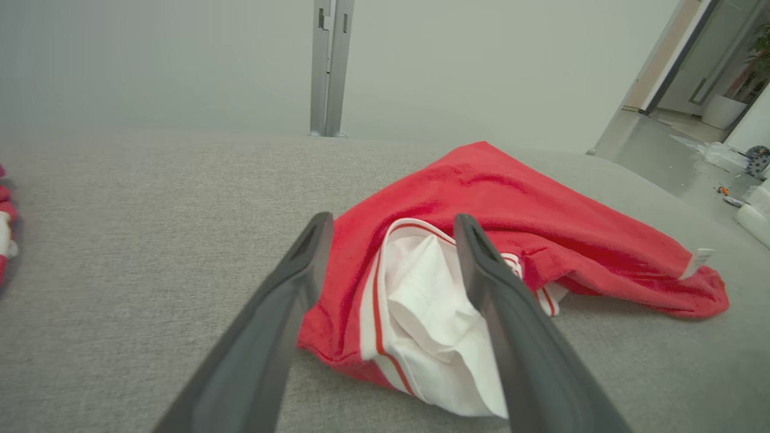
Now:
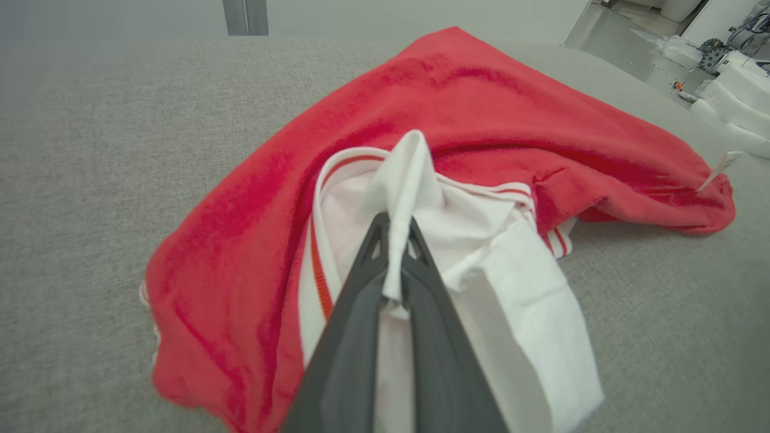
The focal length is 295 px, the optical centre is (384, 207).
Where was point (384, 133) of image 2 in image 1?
[425, 212]
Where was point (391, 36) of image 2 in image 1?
[436, 137]
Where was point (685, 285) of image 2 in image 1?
[666, 358]
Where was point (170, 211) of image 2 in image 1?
[286, 248]
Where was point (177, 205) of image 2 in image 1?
[290, 245]
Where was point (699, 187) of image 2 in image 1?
[680, 277]
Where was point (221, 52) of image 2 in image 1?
[316, 149]
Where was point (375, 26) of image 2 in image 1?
[422, 128]
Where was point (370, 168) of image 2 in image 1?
[414, 233]
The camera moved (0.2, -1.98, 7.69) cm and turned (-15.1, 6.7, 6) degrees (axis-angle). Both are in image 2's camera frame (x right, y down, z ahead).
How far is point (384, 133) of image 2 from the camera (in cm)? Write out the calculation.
Match in image 1: (425, 212)
Lens distortion: small
With the camera's turn undone = (425, 212) rotated by (15.1, -6.7, -6) degrees = (387, 130)
Disparity in x = 387 - 384 = 3 px, too small to triangulate
Estimated depth ≈ 15.2 cm
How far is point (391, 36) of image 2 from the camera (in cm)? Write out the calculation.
Match in image 1: (436, 137)
Lens distortion: small
With the camera's turn undone = (436, 137) rotated by (15.1, -6.7, -6) degrees = (392, 45)
Disparity in y = 45 - 36 = 9 px, too small to triangulate
Estimated depth ≈ 68.3 cm
